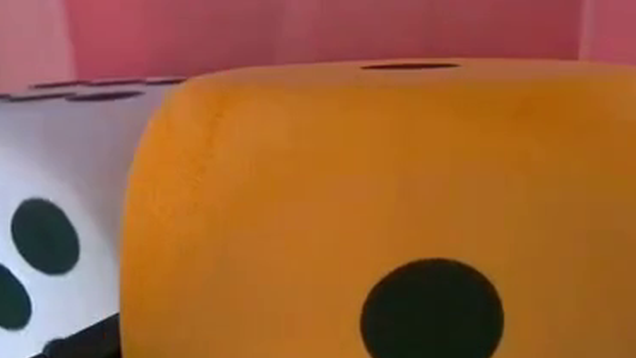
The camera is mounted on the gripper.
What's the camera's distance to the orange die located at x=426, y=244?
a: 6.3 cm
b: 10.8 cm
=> a
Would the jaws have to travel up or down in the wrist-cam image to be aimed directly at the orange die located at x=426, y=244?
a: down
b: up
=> b
